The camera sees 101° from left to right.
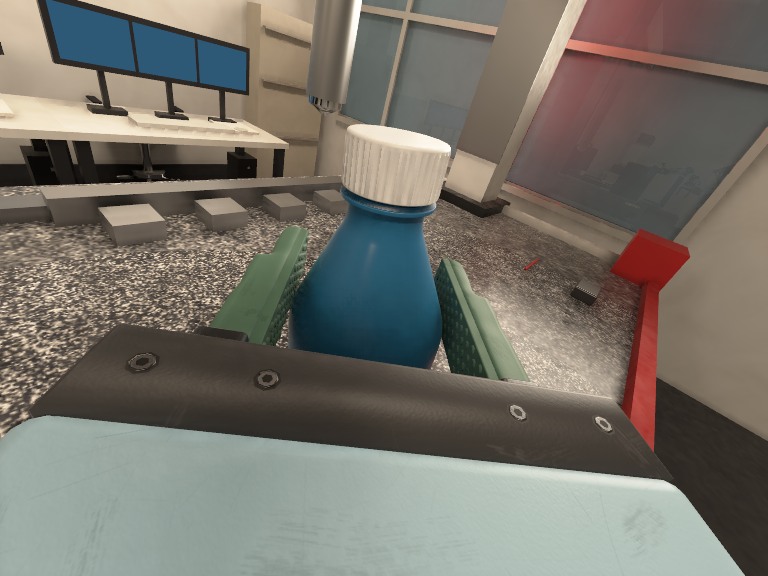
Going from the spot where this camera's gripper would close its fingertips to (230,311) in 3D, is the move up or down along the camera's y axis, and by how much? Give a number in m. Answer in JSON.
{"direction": "down", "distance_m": 0.019}

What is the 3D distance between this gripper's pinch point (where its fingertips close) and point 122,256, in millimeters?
954

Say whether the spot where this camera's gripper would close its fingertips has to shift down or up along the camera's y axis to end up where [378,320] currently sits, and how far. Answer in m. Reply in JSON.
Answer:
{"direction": "down", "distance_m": 0.023}

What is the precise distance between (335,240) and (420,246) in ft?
0.095

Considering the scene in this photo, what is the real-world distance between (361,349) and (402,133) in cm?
7.0

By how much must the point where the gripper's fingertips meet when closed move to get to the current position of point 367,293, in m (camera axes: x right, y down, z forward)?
(0.000, 0.014, -0.051)

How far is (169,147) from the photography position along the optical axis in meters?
2.949

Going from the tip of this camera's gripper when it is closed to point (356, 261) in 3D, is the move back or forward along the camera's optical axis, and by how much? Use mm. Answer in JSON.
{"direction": "back", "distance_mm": 52}

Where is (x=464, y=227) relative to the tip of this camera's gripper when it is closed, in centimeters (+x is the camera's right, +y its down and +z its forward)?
(44.1, -31.5, 155.3)

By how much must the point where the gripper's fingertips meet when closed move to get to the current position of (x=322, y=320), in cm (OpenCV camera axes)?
(-1.5, 2.4, -4.6)

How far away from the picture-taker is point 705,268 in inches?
82.28

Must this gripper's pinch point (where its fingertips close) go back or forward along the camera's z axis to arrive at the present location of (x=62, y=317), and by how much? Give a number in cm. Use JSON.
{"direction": "forward", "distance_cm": 47.5}

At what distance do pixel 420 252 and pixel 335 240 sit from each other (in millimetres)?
29

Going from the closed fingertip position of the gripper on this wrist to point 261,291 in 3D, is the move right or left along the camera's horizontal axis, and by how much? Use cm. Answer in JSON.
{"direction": "left", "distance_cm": 3.2}

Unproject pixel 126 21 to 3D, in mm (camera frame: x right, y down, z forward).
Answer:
(-1488, -1540, 1821)

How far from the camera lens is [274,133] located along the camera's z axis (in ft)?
11.056

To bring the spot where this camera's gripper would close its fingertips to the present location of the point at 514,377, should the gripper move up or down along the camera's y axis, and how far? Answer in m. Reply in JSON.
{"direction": "down", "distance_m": 0.039}

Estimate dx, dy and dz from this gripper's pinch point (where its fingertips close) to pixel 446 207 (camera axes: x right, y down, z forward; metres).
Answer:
(0.389, -0.481, 1.780)

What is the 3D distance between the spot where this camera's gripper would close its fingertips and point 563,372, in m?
0.926

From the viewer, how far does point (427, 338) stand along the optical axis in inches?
4.47
